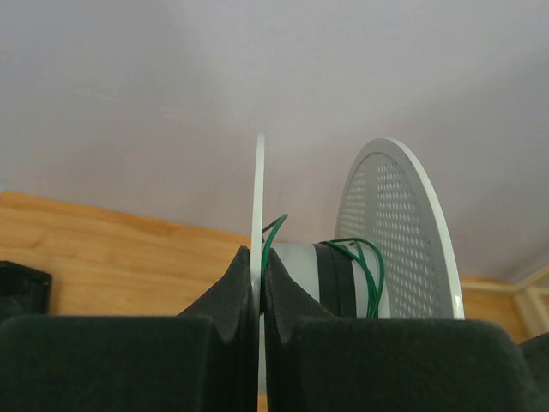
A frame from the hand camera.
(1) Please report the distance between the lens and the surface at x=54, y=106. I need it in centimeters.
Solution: Roughly 44.9 cm.
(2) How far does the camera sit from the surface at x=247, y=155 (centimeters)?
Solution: That's 49.3 cm.
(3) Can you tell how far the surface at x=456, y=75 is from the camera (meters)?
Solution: Roughly 0.387 m.
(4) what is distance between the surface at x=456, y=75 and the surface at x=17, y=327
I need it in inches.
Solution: Estimated: 17.2 in.
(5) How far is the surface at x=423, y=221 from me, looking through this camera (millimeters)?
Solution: Maybe 144 mm.
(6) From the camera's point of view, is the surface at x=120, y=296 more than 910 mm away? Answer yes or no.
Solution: no
